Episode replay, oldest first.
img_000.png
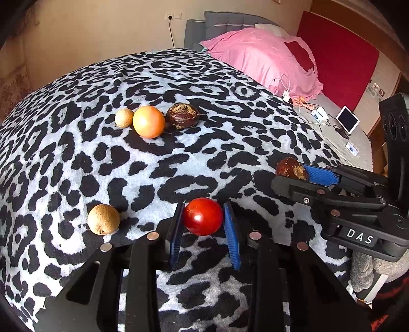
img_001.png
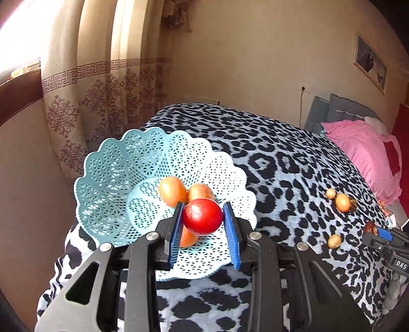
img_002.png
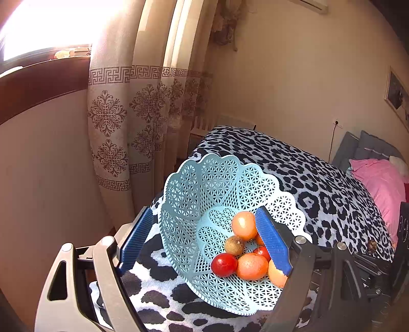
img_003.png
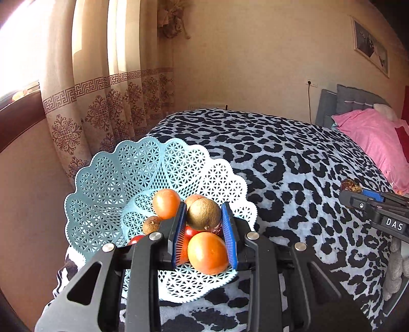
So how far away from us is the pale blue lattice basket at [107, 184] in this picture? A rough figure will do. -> 19 cm
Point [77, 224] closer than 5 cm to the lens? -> no
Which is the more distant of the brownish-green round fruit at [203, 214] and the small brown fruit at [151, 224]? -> the small brown fruit
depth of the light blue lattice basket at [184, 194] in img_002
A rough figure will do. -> 20 cm
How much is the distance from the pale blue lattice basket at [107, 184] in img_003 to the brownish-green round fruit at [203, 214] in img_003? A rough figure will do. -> 15 cm
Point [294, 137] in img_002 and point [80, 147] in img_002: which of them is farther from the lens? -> point [294, 137] in img_002
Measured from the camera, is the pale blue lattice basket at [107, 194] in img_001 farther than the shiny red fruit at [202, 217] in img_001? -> yes
